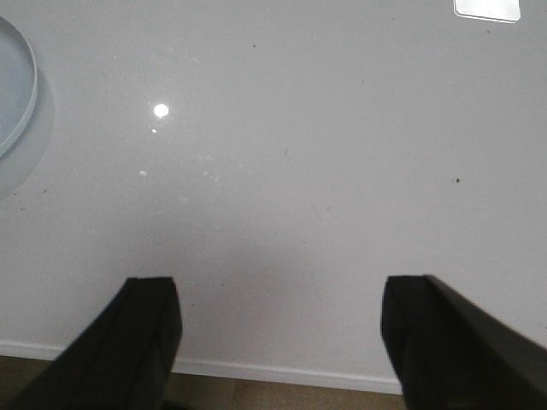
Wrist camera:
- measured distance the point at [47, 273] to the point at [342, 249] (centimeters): 22.5
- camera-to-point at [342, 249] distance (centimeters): 33.7
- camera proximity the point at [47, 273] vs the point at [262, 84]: point at [47, 273]
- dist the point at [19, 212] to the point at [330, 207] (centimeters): 24.7
